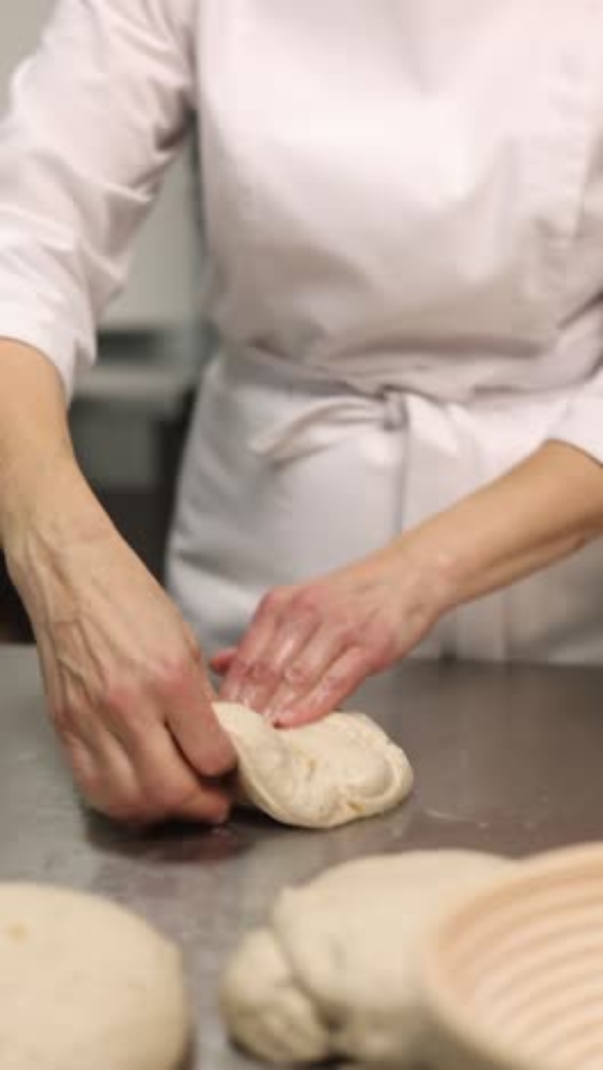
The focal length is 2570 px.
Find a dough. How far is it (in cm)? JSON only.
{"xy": [316, 767], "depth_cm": 190.4}
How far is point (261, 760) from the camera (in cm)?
186.0
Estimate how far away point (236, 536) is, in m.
2.370
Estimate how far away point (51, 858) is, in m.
1.811
